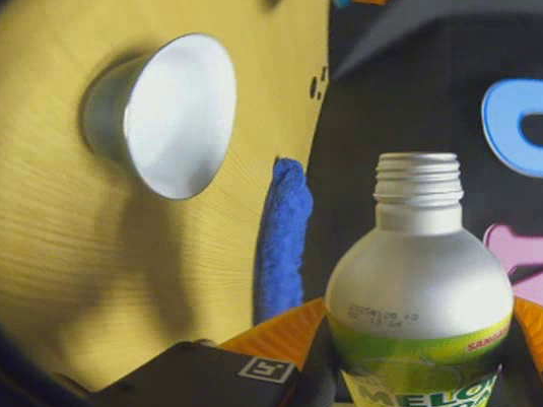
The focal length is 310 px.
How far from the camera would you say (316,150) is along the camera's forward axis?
1.910 feet

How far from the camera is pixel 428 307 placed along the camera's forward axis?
7.6cm

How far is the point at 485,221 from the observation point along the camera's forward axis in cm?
40.2

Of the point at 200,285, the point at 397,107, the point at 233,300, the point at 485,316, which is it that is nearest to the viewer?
the point at 485,316

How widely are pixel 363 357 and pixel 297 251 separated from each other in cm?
33.4

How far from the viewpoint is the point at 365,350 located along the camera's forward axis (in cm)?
8.8

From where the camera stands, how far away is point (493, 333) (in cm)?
7.0

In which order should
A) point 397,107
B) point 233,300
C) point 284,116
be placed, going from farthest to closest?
point 397,107 > point 284,116 > point 233,300

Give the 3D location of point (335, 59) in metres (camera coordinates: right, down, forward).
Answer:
(0.114, -0.369, 0.620)

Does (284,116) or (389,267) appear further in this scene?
(284,116)

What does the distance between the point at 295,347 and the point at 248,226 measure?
0.719ft

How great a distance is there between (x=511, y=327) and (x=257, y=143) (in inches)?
10.93

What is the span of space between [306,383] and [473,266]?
0.07m

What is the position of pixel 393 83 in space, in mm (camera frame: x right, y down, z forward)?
(230, -282, 551)

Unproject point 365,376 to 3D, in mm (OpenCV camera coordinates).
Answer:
(26, 73, 93)

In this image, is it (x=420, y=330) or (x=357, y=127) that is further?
(x=357, y=127)

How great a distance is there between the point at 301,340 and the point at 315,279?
41.0 cm

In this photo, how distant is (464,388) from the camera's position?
0.244ft

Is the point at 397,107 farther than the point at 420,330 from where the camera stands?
Yes

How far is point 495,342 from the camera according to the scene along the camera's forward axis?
0.234 feet

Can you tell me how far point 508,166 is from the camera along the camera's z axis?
404 millimetres

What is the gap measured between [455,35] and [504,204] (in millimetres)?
430

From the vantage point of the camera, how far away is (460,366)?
7.2cm
